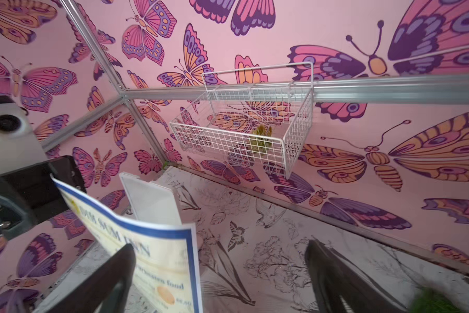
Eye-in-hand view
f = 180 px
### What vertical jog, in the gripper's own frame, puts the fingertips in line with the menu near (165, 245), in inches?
down 1.0 in

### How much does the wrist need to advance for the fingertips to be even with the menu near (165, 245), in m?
~0.023 m

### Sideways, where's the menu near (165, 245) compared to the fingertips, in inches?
left 1.6 in

